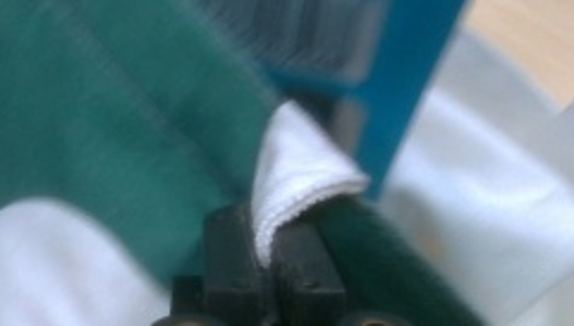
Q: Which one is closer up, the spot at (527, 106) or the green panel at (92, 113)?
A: green panel at (92, 113)
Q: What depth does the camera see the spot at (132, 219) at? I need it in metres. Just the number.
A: 0.130
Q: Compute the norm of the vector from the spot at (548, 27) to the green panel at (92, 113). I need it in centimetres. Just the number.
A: 37.9
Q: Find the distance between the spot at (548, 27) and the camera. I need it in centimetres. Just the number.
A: 42.5
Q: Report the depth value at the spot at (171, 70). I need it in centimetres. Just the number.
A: 14.6
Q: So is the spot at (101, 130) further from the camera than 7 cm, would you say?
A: yes
